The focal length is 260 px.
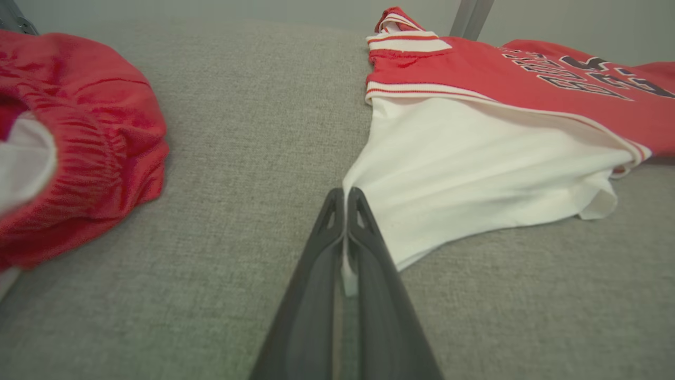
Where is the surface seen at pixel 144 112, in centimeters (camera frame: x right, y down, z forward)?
(-8.7, -3.2, 11.2)

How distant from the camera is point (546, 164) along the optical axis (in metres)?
0.127

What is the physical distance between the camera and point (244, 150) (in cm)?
12.9

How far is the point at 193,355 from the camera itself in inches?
3.01

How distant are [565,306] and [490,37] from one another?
0.630m

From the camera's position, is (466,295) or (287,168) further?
(287,168)

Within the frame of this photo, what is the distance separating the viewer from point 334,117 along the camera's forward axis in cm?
14.9

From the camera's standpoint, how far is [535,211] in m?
0.117

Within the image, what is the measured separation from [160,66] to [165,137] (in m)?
0.084

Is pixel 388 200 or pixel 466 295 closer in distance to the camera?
pixel 466 295

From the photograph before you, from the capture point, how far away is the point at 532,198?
120 mm

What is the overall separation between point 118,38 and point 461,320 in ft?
1.042

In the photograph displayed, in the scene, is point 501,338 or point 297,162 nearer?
point 501,338

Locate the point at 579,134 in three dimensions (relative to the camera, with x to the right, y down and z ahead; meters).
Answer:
(0.137, -0.027, 0.139)

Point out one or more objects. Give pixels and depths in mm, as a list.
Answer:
- white sleeve [474,168]: 125 mm

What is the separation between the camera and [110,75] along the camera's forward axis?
11.8 cm

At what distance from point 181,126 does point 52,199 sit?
74 mm

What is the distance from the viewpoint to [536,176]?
122 millimetres
